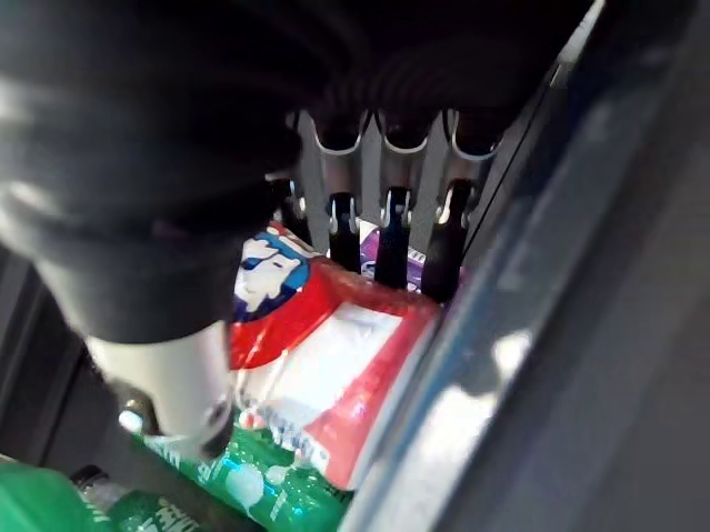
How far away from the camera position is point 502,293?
67 mm

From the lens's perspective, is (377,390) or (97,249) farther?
(377,390)

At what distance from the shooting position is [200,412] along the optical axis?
71 mm

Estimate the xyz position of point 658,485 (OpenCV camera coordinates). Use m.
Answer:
(0.057, 0.041, 0.061)

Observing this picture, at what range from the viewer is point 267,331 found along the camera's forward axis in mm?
93

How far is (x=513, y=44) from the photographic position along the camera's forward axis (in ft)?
0.207

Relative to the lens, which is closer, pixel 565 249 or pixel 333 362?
pixel 565 249

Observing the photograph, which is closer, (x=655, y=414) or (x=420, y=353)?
(x=655, y=414)

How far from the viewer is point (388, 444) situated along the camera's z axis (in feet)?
0.267

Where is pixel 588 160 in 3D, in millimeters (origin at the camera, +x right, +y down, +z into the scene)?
(42, -19, 63)

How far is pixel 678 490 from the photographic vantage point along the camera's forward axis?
61mm

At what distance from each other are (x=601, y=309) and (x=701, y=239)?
0.065ft

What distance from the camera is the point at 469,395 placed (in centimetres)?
6.7

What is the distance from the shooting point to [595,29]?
0.068 meters

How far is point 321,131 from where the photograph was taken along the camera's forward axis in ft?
0.369

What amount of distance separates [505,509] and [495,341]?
3.3cm

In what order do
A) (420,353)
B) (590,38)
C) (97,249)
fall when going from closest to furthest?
(97,249) < (590,38) < (420,353)

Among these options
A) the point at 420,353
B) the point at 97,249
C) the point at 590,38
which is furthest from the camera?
the point at 420,353

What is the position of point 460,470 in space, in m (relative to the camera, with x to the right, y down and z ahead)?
(0.021, 0.041, 0.066)

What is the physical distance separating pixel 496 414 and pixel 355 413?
0.035 meters

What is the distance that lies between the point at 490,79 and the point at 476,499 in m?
0.083
